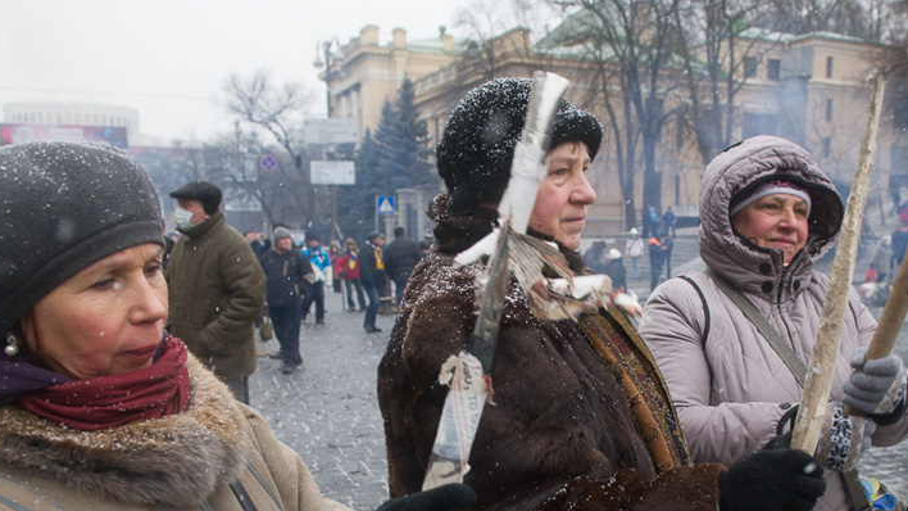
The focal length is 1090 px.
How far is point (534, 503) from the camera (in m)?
1.282
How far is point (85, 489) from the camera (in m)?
1.056
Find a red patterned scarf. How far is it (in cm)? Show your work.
Pixel: (118, 394)
Edge pixels: (17, 405), (189, 378)
Span in pixels = √((189 − 17)² + (405 − 378)²) = 174 px
Real span ≈ 17.7 cm
Depth = focal length × real span / span in pixels = 1090 × 17.7 / 174 = 110.9 cm
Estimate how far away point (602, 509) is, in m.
1.266
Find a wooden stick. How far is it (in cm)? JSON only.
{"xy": [823, 352], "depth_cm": 139.9}
